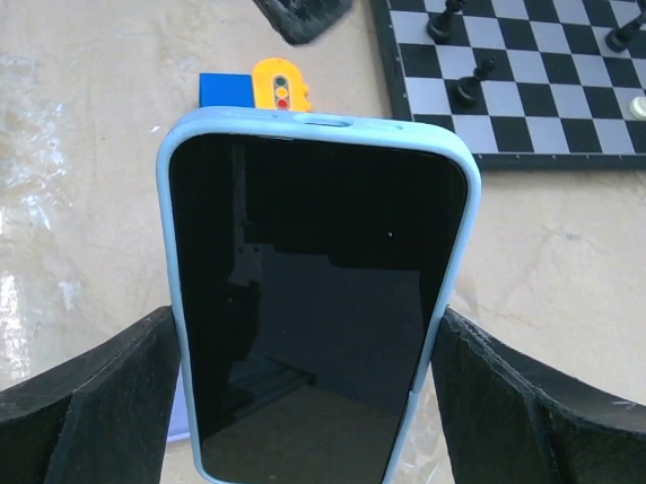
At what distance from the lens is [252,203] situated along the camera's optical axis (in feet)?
0.372

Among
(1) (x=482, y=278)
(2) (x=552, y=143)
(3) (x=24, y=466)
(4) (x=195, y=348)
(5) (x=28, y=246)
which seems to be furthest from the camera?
(2) (x=552, y=143)

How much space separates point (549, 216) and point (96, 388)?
41.7 centimetres

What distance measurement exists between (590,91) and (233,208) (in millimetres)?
456

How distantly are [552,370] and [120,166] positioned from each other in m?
0.328

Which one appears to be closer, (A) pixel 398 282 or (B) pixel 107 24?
(A) pixel 398 282

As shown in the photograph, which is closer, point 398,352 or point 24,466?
point 24,466

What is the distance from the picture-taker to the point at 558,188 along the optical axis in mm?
438

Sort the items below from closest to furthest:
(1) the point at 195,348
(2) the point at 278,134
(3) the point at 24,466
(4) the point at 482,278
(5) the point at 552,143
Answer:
(3) the point at 24,466
(2) the point at 278,134
(1) the point at 195,348
(4) the point at 482,278
(5) the point at 552,143

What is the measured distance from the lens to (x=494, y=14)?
0.464 meters

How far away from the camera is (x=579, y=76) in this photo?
463mm

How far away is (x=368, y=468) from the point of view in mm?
161

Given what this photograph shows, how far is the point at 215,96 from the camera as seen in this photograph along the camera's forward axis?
35.1 centimetres

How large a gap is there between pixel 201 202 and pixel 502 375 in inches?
2.90

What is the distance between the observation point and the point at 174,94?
0.381 m

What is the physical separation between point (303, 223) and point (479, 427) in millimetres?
59

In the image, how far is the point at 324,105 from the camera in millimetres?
409

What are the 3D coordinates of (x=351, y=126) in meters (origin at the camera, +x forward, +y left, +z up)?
(0.106, -0.006, 0.024)

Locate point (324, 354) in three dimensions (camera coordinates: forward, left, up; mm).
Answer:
(137, 0, -32)

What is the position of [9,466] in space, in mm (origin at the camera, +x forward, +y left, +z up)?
(59, 40, -28)

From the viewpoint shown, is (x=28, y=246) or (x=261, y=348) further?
(x=28, y=246)

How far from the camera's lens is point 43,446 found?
2.62 inches

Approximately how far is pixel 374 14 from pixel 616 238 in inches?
11.40
